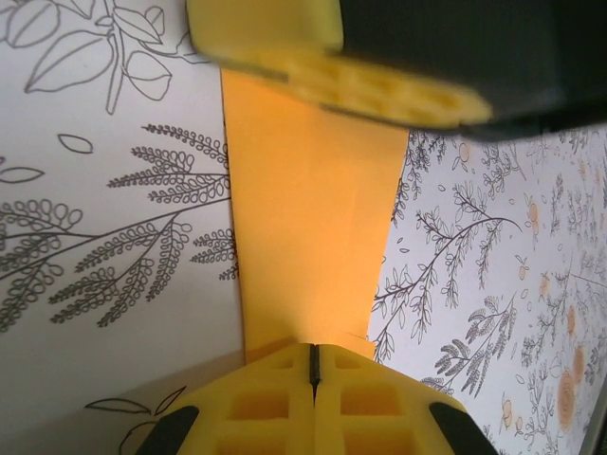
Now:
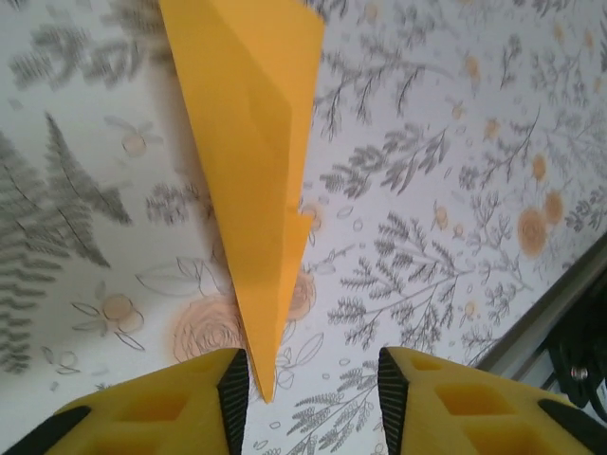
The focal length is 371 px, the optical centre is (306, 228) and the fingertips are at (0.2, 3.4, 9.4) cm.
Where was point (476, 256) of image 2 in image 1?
[531, 450]
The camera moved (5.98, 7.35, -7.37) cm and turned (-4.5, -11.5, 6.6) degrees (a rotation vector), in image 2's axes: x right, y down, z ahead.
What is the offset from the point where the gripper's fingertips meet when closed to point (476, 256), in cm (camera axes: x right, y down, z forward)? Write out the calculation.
Match in image 1: (531, 450)
Lens distortion: small
Corrected for the turn = (531, 450) rotated by (4.5, 11.5, -6.6) degrees = (662, 410)
Parallax in x = 662 − 476 = 186 px
Pixels from centre = 662 − 306 = 356 px
Depth = (focal length × move right − pixels from centre × move ahead) ÷ parallax = (371 × 5.98 − 356 × (-7.37)) ÷ 186 = (2218.58 − (-2623.72)) ÷ 186 = 4842.3 ÷ 186 = 26.0 cm
Right of the camera = (x − centre x) × depth ÷ focal length = (476 − 306) × 26.0 ÷ 371 = 11.9 cm
Down from the camera = (y − centre y) × depth ÷ focal length = (256 − 228) × 26.0 ÷ 371 = 2.0 cm
From the fingertips = (right, down, depth) − fingertips = (11.9, 2.0, 26.0) − (0.2, 3.4, 9.4) = (11.7, -1.4, 16.6) cm
Would closing now pinch that exact spot? no
